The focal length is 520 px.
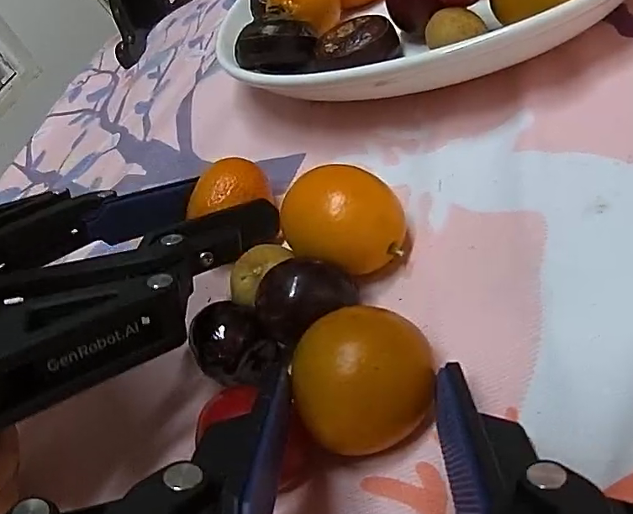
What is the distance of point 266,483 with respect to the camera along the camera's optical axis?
0.089 meters

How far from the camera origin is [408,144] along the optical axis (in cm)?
19.6

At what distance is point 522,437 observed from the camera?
3.43 inches

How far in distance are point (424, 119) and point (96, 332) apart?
14.9cm

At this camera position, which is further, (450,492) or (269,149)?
(269,149)

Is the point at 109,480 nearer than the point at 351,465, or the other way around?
the point at 351,465

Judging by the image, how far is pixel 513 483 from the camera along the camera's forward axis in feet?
0.248

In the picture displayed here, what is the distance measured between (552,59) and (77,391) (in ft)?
0.672

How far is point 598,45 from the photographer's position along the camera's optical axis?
0.178 metres

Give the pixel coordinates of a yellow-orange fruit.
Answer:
[365,373]

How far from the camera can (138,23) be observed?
0.499 meters

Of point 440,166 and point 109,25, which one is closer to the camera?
point 440,166

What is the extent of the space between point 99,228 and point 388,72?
0.408 ft

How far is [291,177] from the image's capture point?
0.220 m

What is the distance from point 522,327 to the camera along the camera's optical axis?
13.0 cm

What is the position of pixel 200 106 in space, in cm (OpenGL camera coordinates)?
(-7.3, 9.2, -30.5)

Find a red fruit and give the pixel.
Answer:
[226, 406]

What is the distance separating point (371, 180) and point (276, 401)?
0.080 metres

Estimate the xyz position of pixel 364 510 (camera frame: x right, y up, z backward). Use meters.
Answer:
(0.011, -0.063, -0.118)
